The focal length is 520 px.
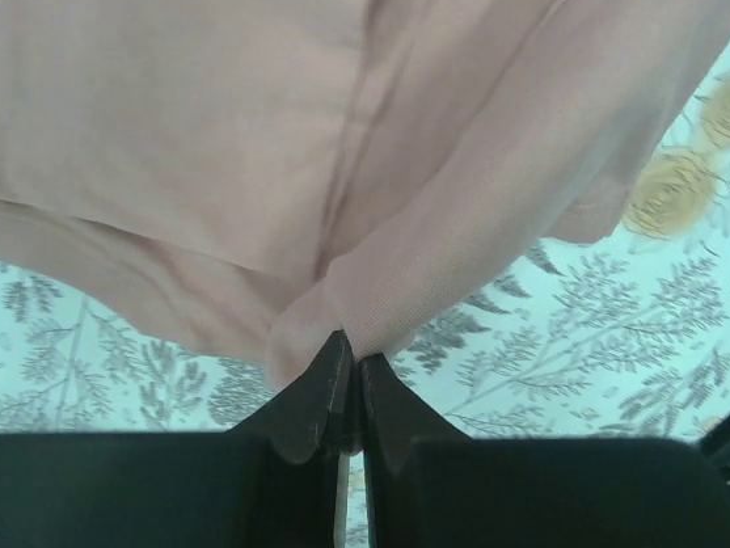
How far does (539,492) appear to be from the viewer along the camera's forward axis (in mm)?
32

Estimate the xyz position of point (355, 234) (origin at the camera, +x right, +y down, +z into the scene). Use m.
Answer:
(-0.004, -0.016, 0.212)

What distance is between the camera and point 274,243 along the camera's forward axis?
226mm

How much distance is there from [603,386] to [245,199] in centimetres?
20.4

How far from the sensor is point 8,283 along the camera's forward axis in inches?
10.20

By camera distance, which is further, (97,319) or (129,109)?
(97,319)

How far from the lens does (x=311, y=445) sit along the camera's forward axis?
0.071 m

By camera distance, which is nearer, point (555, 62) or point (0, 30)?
point (555, 62)

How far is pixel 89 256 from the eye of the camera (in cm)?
24.9

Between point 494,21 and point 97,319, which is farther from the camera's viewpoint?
point 97,319

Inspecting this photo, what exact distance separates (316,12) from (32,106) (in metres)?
0.131

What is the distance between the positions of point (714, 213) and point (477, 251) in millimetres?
150

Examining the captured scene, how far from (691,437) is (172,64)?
320 mm

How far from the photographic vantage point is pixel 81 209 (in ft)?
0.785

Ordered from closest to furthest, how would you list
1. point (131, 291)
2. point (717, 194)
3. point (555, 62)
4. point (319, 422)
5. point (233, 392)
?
point (319, 422) < point (555, 62) < point (717, 194) < point (131, 291) < point (233, 392)

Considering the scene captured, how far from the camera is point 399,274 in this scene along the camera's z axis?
13.4 centimetres

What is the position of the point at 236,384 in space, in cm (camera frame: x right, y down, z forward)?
(-7.0, 6.1, 28.0)

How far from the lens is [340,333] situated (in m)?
0.139

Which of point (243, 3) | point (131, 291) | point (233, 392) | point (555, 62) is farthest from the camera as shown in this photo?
point (233, 392)

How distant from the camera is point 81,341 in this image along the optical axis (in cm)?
27.2

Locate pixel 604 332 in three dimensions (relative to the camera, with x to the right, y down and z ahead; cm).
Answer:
(11.9, 2.9, 25.5)

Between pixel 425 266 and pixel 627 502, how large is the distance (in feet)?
0.347

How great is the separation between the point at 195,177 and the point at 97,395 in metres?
0.148
